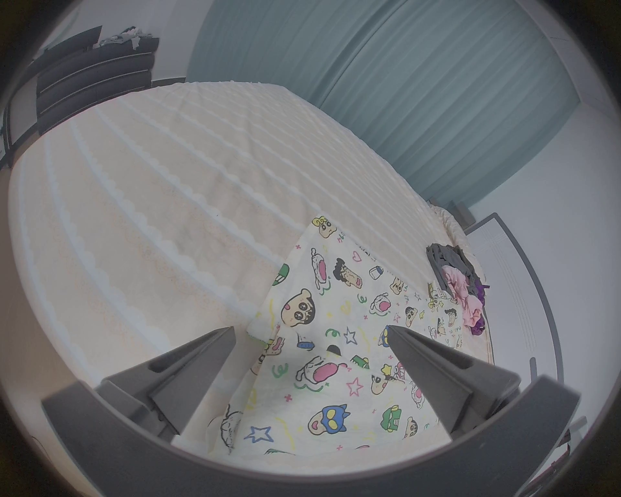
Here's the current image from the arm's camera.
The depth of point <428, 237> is 26.9 in.
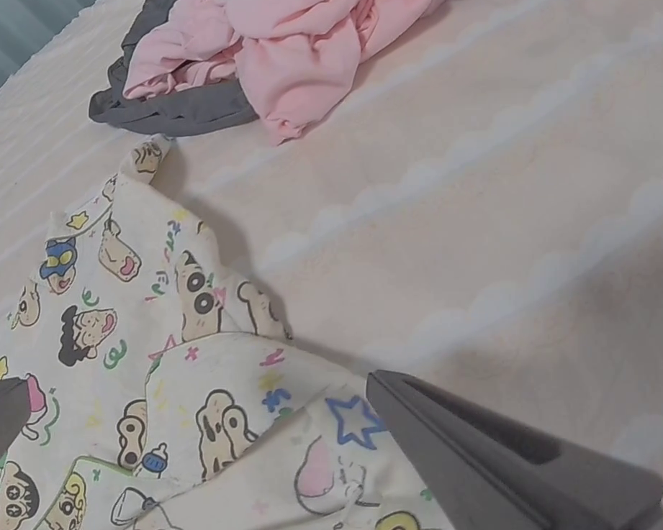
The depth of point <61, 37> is 28.3 in.
